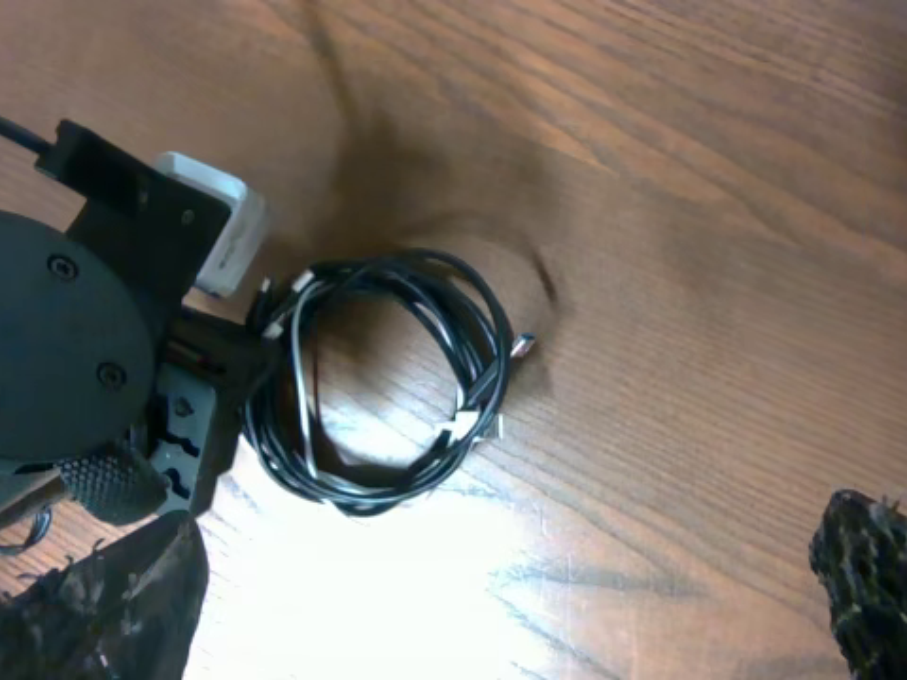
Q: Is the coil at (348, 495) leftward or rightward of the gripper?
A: Left
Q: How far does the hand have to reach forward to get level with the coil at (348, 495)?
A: 18.5 centimeters
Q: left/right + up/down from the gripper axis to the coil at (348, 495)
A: Left 7.7 centimeters / down 13.8 centimeters
